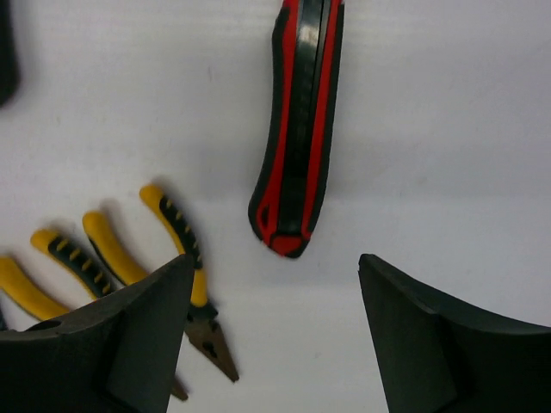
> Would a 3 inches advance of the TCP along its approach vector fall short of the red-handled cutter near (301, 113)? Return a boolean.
false
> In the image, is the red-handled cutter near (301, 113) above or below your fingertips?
above
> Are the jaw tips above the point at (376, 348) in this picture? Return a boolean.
true
